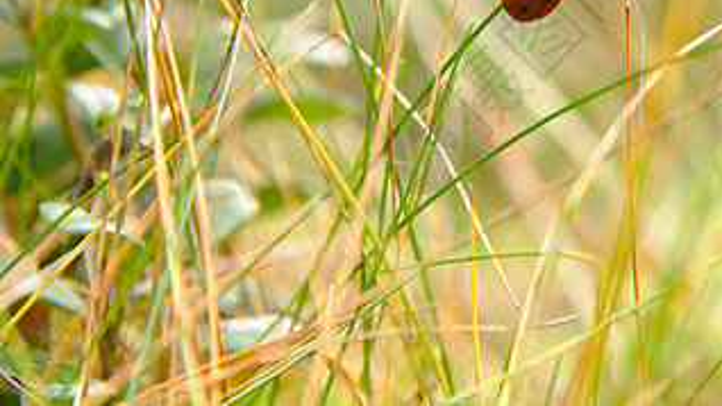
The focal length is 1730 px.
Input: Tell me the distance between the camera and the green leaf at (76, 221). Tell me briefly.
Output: 0.166m, roughly.
